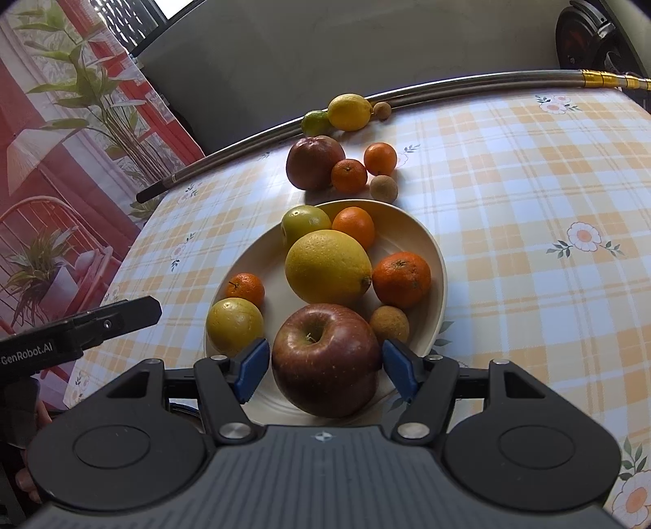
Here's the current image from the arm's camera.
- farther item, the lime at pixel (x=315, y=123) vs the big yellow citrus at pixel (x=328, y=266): the lime
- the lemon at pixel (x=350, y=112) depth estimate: 0.378 m
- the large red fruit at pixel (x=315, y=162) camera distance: 0.312 m
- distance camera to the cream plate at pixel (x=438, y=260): 0.190 m
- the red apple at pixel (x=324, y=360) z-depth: 0.112 m
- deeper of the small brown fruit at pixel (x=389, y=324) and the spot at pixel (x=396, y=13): the spot at pixel (x=396, y=13)
